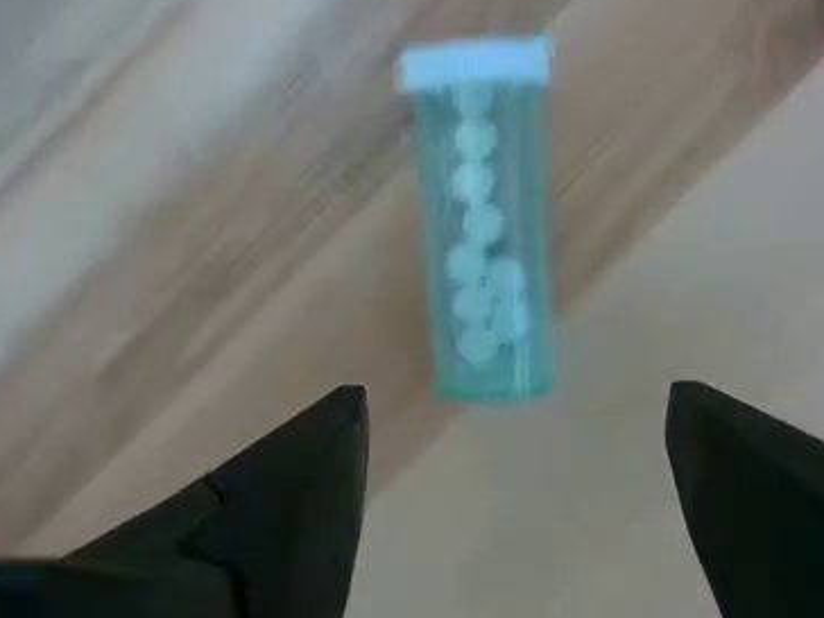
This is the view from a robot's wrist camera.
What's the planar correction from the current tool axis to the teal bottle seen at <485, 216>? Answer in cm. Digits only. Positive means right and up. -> (-0.4, 2.3)
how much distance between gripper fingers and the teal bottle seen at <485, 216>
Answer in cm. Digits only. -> 3.9
